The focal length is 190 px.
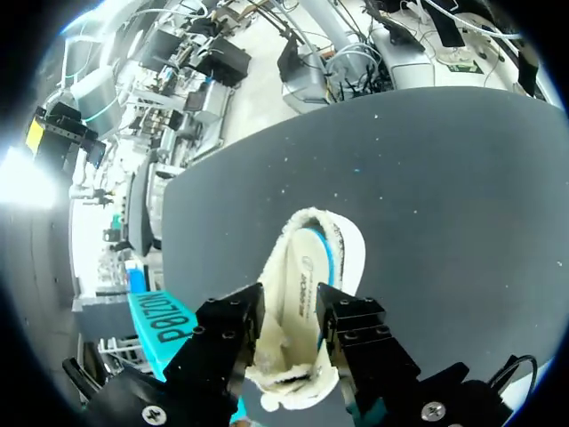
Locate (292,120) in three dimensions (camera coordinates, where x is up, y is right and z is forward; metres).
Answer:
(0.137, 0.004, 0.237)

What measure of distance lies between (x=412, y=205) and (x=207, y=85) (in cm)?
218.6

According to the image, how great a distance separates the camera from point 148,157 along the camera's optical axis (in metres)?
0.991

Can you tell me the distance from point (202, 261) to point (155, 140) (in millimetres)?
3163

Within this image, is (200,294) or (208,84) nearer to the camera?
(200,294)

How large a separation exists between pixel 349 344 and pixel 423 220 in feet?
0.446

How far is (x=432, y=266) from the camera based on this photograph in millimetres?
132

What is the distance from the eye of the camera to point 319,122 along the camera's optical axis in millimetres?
211

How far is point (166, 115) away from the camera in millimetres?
2654

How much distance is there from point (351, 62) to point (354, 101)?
31.97 inches

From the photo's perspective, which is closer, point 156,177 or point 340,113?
point 340,113

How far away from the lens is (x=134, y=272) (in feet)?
3.139

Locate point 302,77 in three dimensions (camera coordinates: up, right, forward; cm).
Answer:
(71.2, 6.6, 75.4)

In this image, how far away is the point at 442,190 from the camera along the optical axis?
5.08 inches

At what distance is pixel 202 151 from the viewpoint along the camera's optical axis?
174.0 centimetres

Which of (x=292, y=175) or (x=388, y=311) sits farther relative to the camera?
(x=292, y=175)

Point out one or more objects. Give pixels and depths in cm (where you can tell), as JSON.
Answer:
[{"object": "table", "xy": [444, 178], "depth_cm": 12.7}, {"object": "pale insole", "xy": [302, 280]}, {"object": "shoe", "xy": [346, 252]}]

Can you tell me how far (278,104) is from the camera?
48.91 inches
